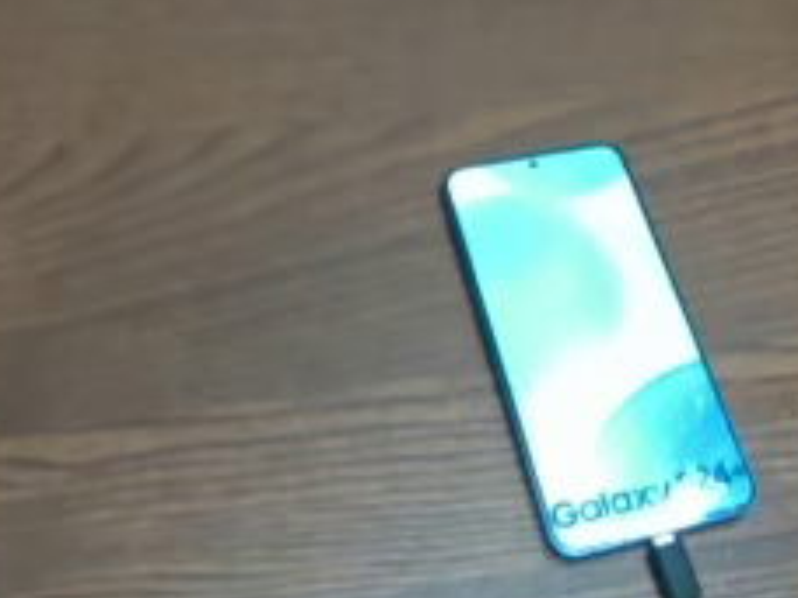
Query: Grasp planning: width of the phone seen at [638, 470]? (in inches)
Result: 2.9
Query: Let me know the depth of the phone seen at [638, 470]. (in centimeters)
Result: 39.1
